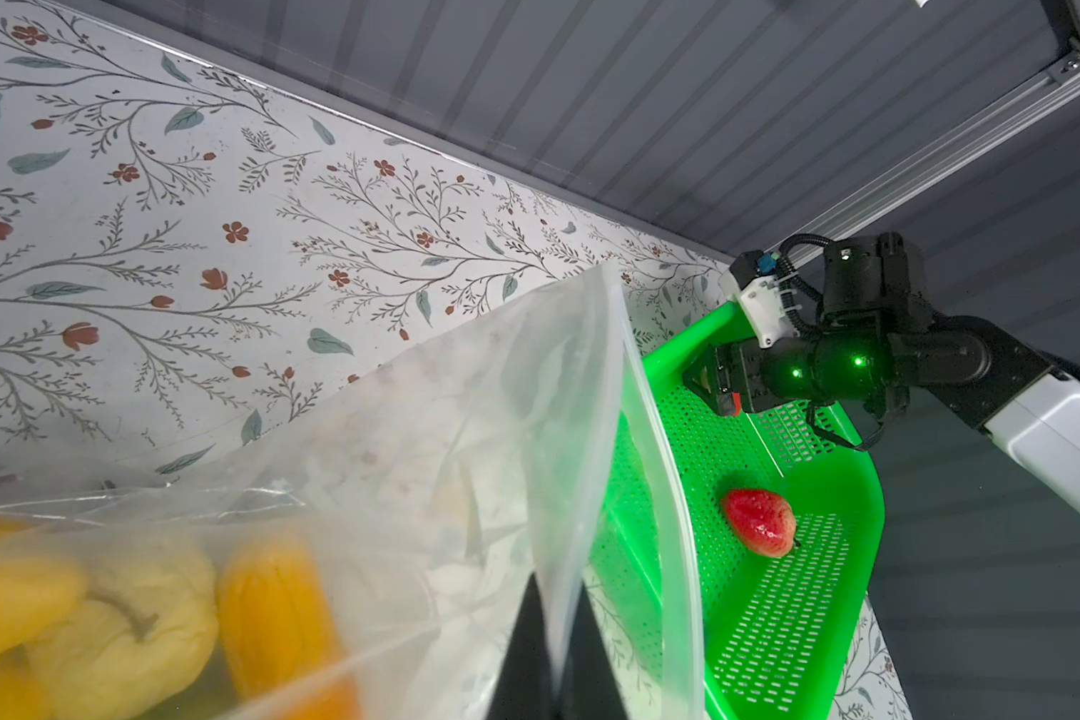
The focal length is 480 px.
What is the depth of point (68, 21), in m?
0.342
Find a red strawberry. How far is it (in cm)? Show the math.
Location: (758, 513)
Edge pixels: (729, 523), (795, 523)
Span in the image = 795 - 729 = 66 px
Physical span ≈ 6.4 cm
Depth = focal length * physical span / span in the image = 480 * 6.4 / 66 = 46.5 cm
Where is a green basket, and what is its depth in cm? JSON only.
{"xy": [782, 609], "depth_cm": 43.1}
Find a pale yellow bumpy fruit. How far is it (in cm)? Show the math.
Location: (125, 653)
Edge pixels: (92, 561), (163, 699)
Span in the image = sqrt((163 - 92)^2 + (699 - 561)^2) = 155 px
Physical span ≈ 6.1 cm
Depth = focal length * physical span / span in the image = 480 * 6.1 / 155 = 18.9 cm
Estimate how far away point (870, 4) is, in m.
0.471
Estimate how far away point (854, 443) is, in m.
0.546
